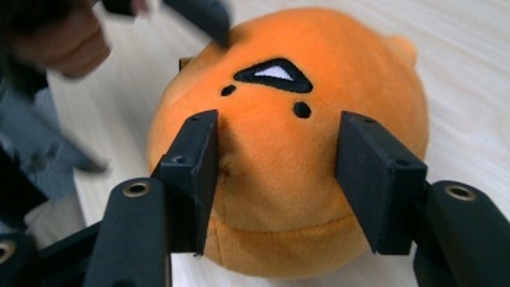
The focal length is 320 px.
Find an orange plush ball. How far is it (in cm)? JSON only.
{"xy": [308, 67], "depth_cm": 12.3}
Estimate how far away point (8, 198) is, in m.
0.391
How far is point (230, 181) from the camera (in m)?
0.099
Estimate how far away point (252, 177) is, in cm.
9.6
